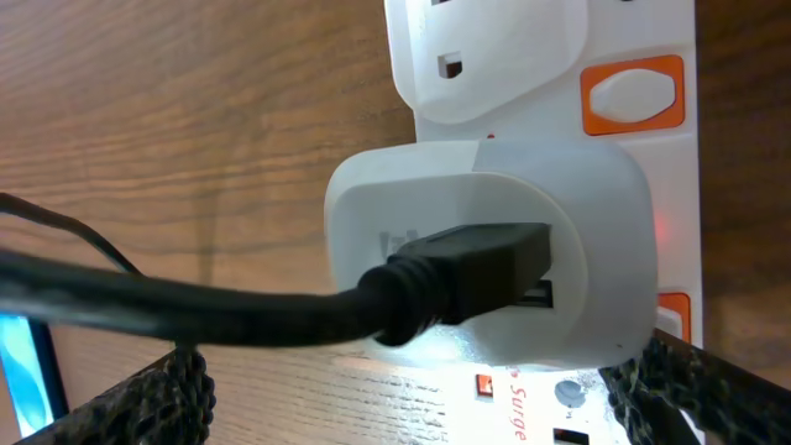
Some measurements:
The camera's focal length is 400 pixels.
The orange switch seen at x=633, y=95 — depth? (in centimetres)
8.7
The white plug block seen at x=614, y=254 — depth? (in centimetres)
6.5
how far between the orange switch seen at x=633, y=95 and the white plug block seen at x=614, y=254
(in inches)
1.7
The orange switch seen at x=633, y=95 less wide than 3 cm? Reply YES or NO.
YES
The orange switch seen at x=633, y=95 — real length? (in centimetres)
2.1
